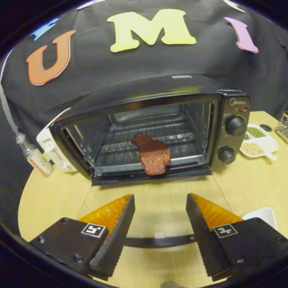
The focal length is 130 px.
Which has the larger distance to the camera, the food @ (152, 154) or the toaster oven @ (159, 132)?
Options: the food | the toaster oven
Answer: the toaster oven
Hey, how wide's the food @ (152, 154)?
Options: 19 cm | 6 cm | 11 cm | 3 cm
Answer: 6 cm
